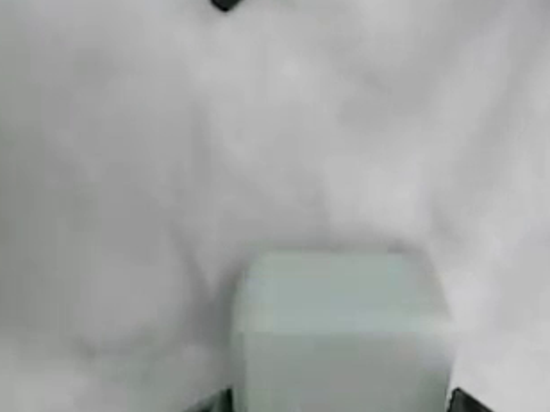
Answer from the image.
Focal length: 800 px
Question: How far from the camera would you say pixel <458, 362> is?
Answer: about 4.6 in

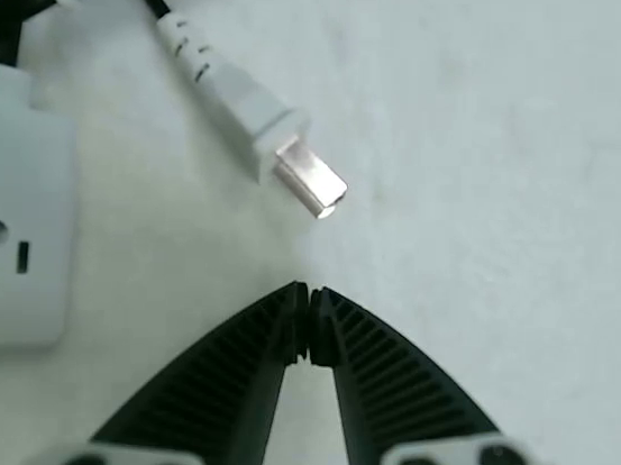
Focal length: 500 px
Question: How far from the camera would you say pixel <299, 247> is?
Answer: about 4.9 in

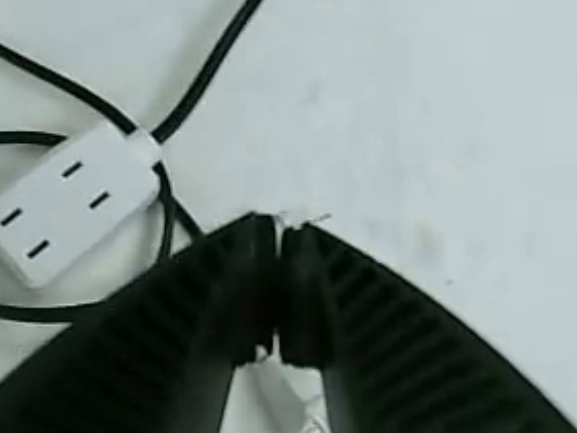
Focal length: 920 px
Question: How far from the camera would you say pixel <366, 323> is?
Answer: about 4.4 in

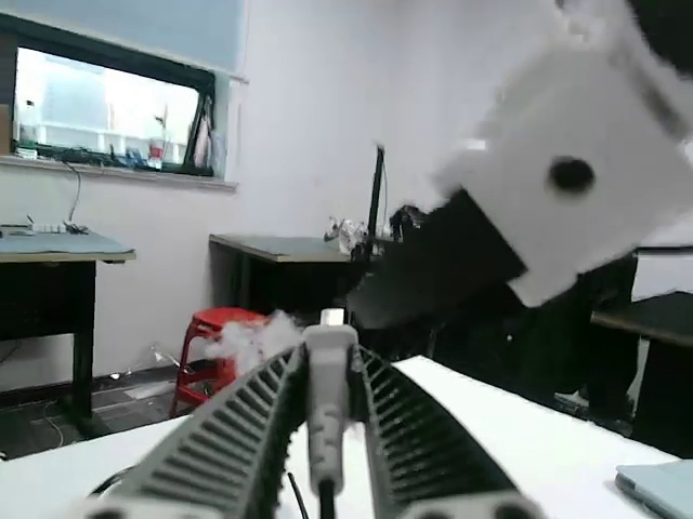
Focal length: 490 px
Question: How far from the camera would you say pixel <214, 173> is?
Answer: about 96.8 in

